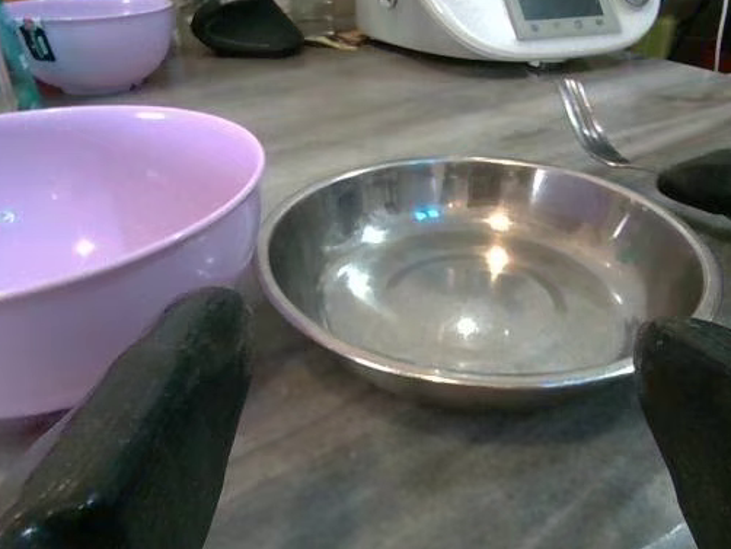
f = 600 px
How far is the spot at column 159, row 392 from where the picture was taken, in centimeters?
It's 6.8 cm away.

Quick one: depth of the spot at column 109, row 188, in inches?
Roughly 9.2 in from the viewpoint.

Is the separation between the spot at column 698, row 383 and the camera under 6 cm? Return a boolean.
false

